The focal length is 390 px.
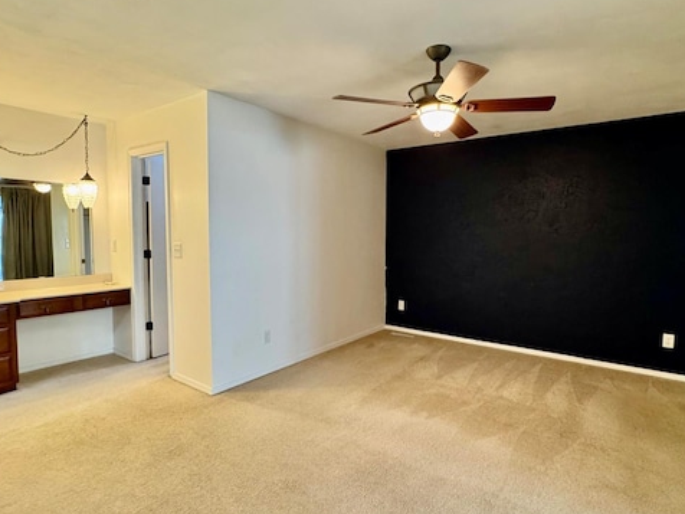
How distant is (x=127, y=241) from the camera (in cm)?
426

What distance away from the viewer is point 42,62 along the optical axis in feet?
9.11

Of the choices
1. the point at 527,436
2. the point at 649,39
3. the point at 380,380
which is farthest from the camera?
the point at 380,380

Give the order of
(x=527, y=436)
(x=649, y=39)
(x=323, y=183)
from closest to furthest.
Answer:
1. (x=649, y=39)
2. (x=527, y=436)
3. (x=323, y=183)

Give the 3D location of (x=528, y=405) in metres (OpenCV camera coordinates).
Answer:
(1.52, 1.20, 3.09)

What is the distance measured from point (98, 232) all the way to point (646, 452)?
524 cm

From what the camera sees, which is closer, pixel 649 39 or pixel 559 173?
pixel 649 39

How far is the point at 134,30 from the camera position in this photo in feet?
7.49

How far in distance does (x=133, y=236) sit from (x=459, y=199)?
3.68 m

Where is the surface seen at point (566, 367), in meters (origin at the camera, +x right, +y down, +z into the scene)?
(2.30, 1.13, 3.89)

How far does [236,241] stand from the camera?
3550mm

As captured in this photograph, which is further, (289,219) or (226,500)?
(289,219)

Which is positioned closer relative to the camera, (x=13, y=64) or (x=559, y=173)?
(x=13, y=64)

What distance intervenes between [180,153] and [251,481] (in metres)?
2.67

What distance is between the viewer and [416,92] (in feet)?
8.51

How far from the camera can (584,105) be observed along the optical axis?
10.9 feet

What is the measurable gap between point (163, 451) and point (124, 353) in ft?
7.48

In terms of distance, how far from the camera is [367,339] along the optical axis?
5.04 m

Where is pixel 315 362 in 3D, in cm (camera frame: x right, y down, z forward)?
(-26, 111, 421)

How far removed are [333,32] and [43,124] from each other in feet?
11.2

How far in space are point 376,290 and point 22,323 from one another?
3796 millimetres

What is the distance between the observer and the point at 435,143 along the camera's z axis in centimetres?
494

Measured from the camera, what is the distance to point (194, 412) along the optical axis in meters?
3.12
